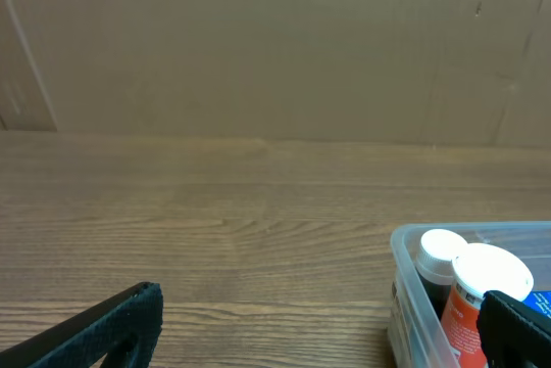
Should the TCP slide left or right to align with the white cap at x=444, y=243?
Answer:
right
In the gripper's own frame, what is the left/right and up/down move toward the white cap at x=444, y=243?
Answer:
right: 77 millimetres; down: 49 millimetres
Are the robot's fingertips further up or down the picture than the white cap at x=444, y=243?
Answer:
down
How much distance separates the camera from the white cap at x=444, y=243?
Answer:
approx. 202 millimetres
